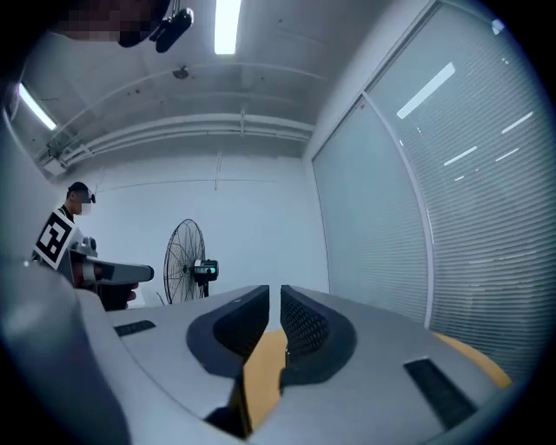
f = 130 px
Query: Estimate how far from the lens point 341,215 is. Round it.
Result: 127 centimetres.
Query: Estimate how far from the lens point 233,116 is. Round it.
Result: 134 centimetres.
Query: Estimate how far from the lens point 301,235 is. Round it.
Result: 173 centimetres.
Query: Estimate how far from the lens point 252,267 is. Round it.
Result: 152 centimetres.
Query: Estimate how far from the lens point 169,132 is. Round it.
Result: 130 centimetres.
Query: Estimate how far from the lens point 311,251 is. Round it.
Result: 169 centimetres.
